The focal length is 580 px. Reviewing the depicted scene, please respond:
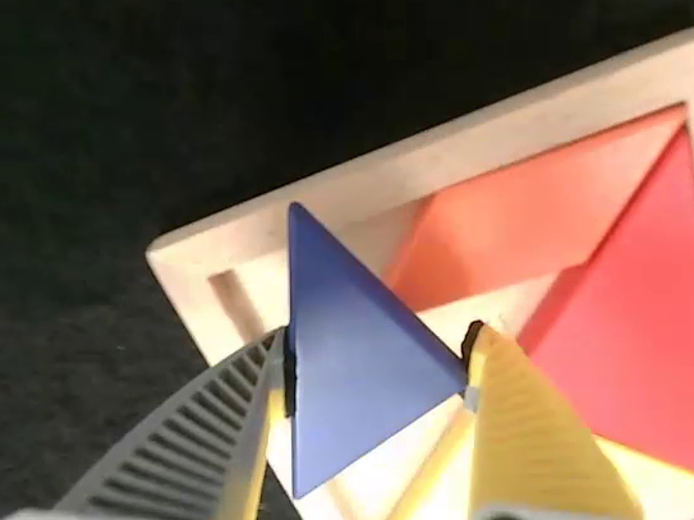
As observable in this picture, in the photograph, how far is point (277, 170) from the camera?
12.1 cm

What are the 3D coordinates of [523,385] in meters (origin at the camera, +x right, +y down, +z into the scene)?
(0.031, 0.022, 0.105)

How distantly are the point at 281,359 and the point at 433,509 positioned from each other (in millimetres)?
79

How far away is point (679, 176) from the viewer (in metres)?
0.115

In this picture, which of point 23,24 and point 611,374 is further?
point 611,374

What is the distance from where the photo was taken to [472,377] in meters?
0.112

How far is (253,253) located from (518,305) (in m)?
0.062

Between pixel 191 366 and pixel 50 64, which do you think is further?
pixel 191 366

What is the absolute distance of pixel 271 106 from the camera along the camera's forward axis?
0.378 ft

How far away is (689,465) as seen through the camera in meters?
0.148

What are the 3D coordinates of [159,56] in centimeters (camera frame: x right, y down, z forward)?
(-3.6, -3.9, 11.1)

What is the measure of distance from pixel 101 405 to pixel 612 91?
0.450 ft

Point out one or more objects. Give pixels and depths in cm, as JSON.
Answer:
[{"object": "red triangle", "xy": [652, 328], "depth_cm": 13.1}, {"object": "blue triangle", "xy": [345, 367], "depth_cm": 10.9}, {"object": "square wooden tray", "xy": [447, 150], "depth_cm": 11.3}, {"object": "orange triangle", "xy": [511, 226], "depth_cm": 12.0}]

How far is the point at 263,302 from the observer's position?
13.4 cm

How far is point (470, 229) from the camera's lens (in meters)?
0.120

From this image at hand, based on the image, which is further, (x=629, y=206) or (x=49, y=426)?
(x=49, y=426)

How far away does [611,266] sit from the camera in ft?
0.408

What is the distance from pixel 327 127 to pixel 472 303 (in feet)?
0.174
